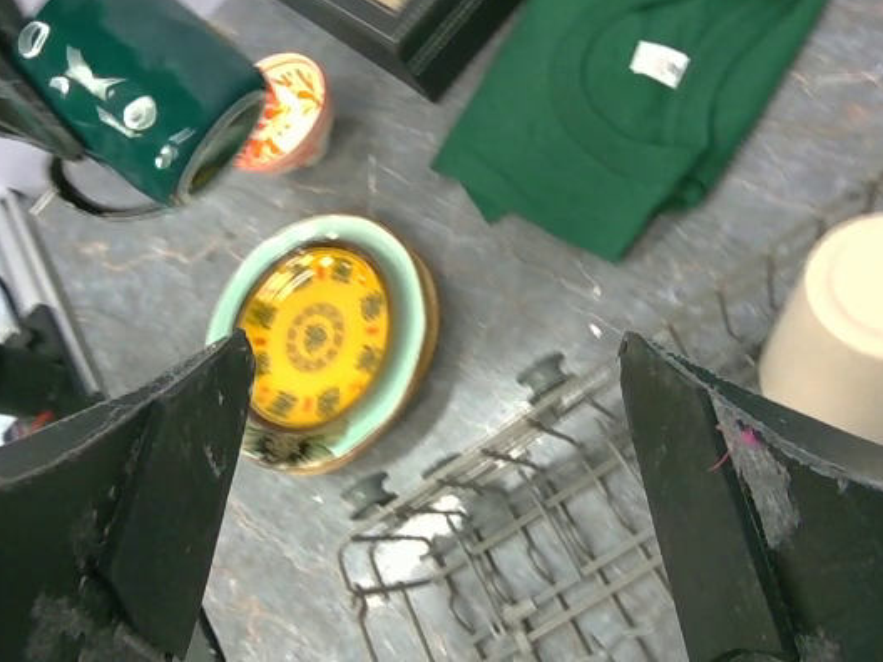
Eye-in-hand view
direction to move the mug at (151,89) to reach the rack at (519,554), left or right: right
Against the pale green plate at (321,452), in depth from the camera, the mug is closer.
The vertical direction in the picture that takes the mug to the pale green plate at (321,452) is down.
